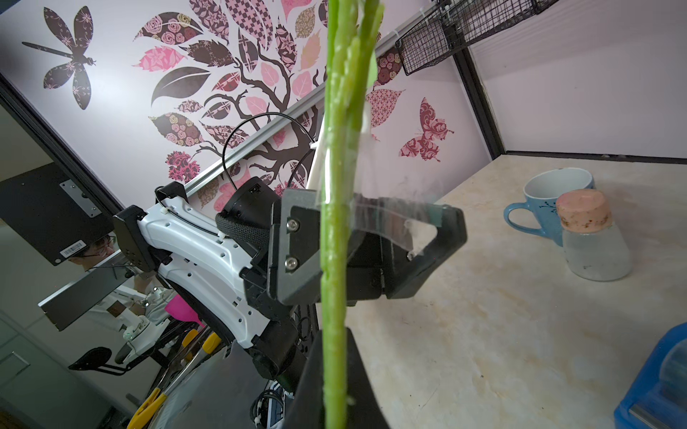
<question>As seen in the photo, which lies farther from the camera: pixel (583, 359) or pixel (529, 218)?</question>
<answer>pixel (529, 218)</answer>
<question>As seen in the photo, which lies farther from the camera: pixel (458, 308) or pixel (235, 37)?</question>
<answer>pixel (235, 37)</answer>
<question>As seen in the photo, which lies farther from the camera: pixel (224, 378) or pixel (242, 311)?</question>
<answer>pixel (224, 378)</answer>
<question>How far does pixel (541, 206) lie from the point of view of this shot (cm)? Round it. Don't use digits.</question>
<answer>thirty-eight centimetres</answer>
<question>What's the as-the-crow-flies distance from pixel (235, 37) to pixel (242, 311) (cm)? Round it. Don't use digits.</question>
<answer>sixty-two centimetres</answer>
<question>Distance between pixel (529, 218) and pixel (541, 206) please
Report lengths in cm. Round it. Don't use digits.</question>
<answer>fourteen centimetres</answer>
